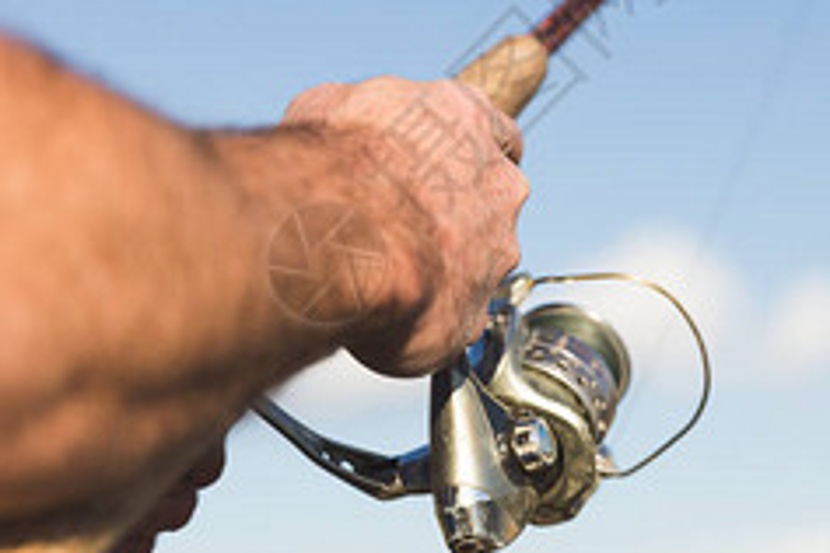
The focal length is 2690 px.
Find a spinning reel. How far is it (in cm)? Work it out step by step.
Location: (509, 421)
Edges: (365, 491), (695, 327)
Size in the image = √((695 − 365)² + (491 − 327)²) = 369 px
True size ≈ 11.5 cm
Distance from the camera = focal length × true size ÷ size in the image = 2690 × 11.5 ÷ 369 = 83.8 cm
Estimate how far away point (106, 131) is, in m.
0.544
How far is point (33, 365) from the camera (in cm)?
52.4
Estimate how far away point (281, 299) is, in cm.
57.5
